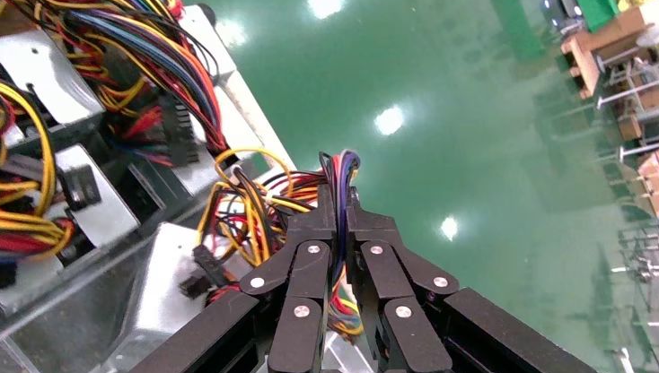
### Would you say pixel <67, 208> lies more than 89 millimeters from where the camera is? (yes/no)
yes

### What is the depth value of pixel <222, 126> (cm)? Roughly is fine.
30 centimeters

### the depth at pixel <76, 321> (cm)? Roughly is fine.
31 centimeters

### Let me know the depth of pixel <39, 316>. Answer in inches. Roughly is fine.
12 inches

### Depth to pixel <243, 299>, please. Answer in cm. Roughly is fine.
10 centimeters

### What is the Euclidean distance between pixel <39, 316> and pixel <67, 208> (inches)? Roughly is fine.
6 inches

